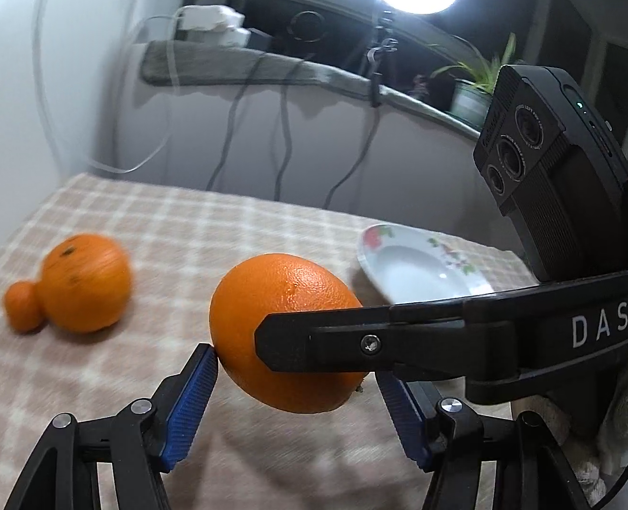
- distance from camera to the point at (484,109): 21.9 inches
- farther-by the point at (388,123) vs the point at (244,54): 4.9 inches
- the point at (98,273) depth: 5.7 inches
- range to the point at (185,284): 8.8 inches
- the point at (265,183) range from camera: 22.1 inches
- Euclidean the point at (265,183)–the point at (305,154): 3.8 inches
